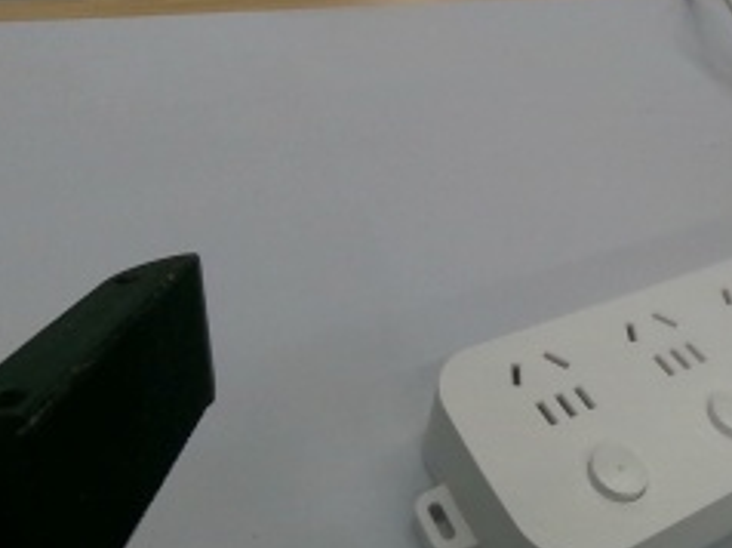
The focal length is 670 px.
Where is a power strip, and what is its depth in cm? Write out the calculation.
Pixel: (644, 411)
Opposite edges: (648, 289), (731, 531)
Apparent span = sqrt((731 - 648)^2 + (531 - 289)^2) = 256 px
True span: about 7.4 cm
Depth = focal length * true span / apparent span = 670 * 7.4 / 256 = 19.4 cm
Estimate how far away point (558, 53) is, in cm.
43.7
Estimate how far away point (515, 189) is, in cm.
31.1
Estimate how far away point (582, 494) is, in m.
0.16
